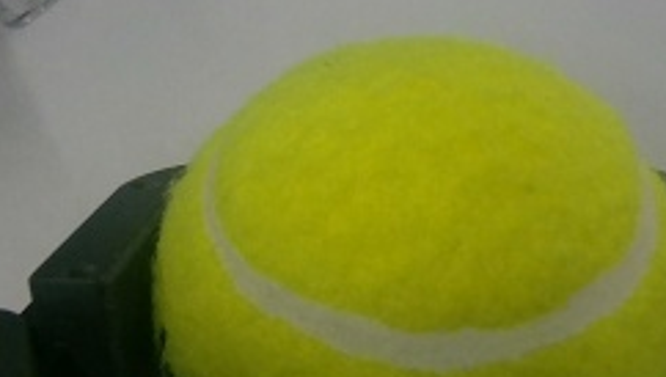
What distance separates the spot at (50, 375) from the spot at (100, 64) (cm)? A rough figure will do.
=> 17 centimeters
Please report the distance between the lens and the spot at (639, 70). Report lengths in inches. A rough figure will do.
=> 6 inches
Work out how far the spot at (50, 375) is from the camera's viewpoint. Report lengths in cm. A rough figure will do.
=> 7 centimeters
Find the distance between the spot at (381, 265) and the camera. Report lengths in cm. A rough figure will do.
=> 6 centimeters
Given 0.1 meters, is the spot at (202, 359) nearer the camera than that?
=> yes
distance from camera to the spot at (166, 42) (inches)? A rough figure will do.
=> 9 inches
